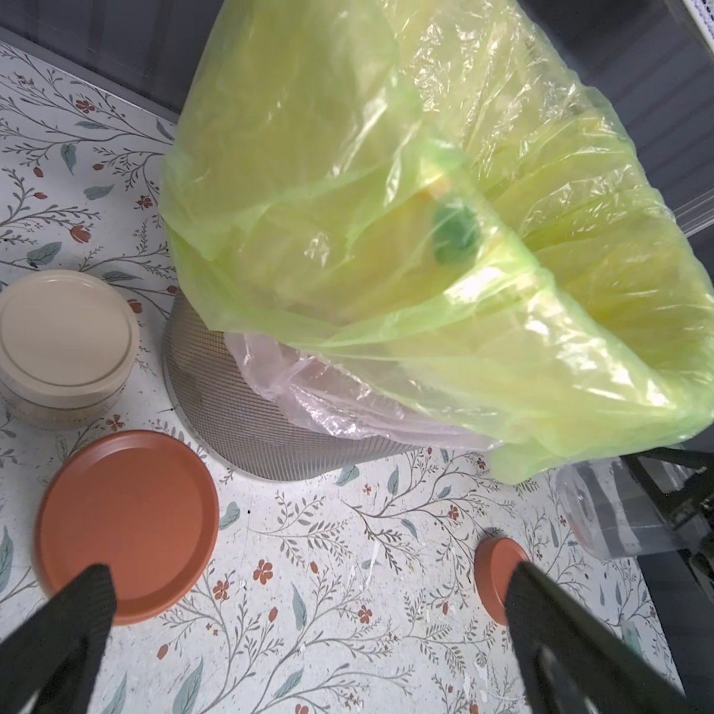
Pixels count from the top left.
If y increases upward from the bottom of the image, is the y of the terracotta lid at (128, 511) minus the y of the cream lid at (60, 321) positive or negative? Negative.
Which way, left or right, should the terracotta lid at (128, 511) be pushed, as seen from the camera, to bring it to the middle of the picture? Right.
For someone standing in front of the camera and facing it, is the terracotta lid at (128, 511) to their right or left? Right.
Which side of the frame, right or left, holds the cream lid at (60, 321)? Left.
